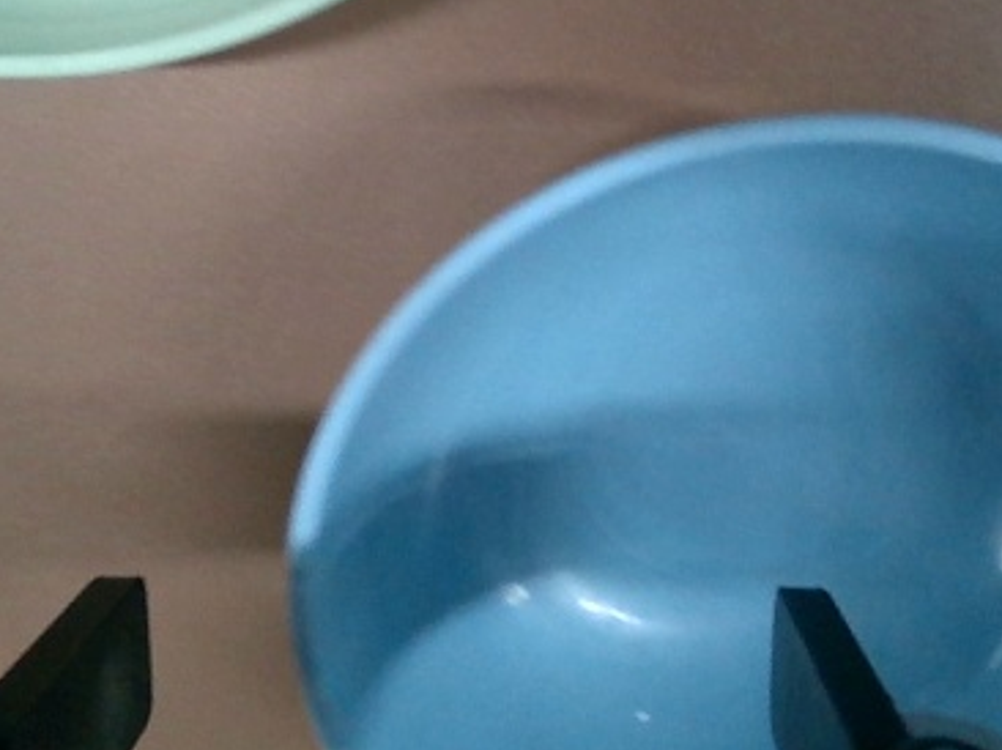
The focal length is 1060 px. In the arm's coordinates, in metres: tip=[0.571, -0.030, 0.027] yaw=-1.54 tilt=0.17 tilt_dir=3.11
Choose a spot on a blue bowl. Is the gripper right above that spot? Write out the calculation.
Blue bowl: at (913, 368)
Where the gripper would land: (466, 605)
Offset right in the image: about 0.075 m
Offset up in the image: about 0.035 m
Image right, in the arm's axes = (cos(yaw), sin(yaw)) = (cos(-1.54), sin(-1.54)) = (0.031, -1.000)
Image up, in the arm's axes = (-sin(yaw), cos(yaw)) = (1.000, 0.031)
Move = offset right * image right + offset up * image up = 0.075 * (0.031, -1.000) + 0.035 * (1.000, 0.031) = (0.037, -0.074) m
Goal = tip + move = (0.571, -0.030) + (0.037, -0.074) = (0.608, -0.104) m
Length of the move = sqrt(0.037^2 + (-0.074)^2) = 0.083 m
Lined up (within 0.02 m)? 0.083 >= 0.02, so no
